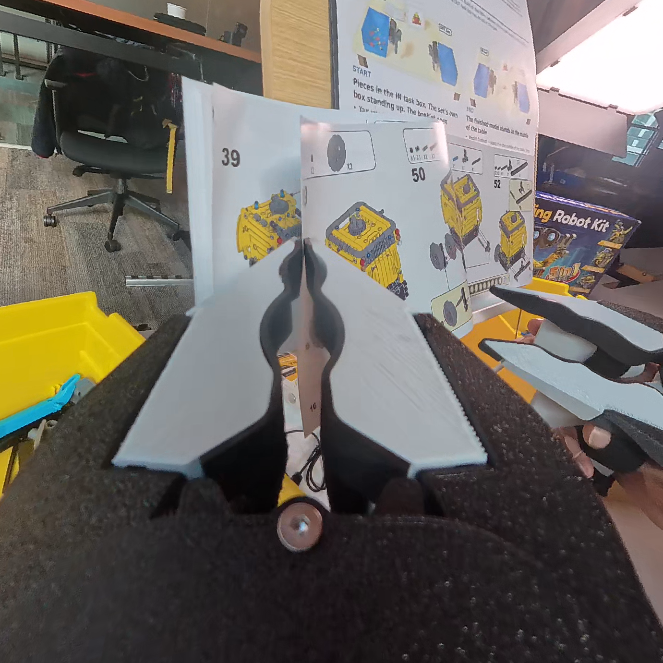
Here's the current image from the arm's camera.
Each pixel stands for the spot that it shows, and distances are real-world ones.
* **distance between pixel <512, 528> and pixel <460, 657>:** 20 mm
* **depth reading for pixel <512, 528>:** 61 mm
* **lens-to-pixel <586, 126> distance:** 606 mm
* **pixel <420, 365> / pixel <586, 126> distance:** 733 mm
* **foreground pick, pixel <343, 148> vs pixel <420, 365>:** Pixel <420, 365>
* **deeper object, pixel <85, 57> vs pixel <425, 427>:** Pixel <85, 57>
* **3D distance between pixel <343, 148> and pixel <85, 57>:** 2296 mm
